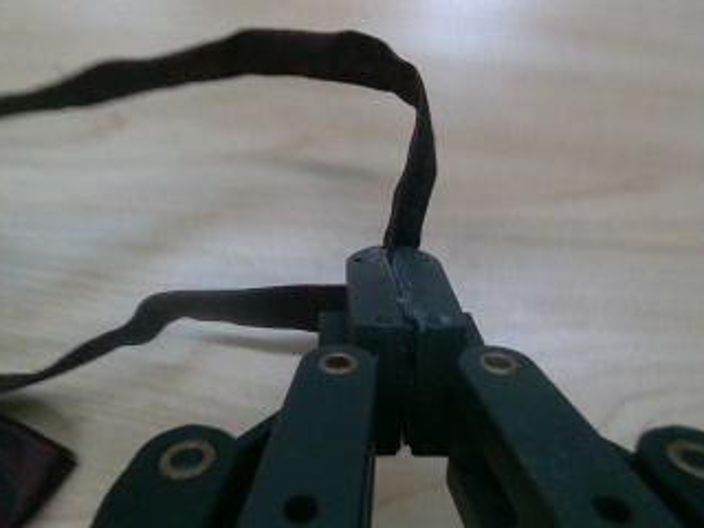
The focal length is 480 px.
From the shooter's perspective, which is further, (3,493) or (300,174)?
(300,174)

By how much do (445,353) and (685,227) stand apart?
12.4cm

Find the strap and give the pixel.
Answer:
(412, 166)

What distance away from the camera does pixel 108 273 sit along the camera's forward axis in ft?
0.500

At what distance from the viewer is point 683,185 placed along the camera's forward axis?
0.529ft

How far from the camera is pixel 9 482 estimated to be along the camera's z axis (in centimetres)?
12.4

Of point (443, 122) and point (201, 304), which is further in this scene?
point (443, 122)

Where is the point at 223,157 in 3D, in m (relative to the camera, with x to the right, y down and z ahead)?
(-0.045, -0.037, 0.166)

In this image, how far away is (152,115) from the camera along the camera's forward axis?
0.562 ft

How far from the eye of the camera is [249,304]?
149 millimetres

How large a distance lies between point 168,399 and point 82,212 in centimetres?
7.0

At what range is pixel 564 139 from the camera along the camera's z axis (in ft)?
0.550

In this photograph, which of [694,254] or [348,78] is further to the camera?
[348,78]

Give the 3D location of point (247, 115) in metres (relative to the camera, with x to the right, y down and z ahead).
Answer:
(-0.037, -0.053, 0.171)

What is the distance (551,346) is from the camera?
144 mm

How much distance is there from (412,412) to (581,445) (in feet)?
0.106

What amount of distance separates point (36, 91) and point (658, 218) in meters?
0.224

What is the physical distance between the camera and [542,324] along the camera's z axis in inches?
5.76
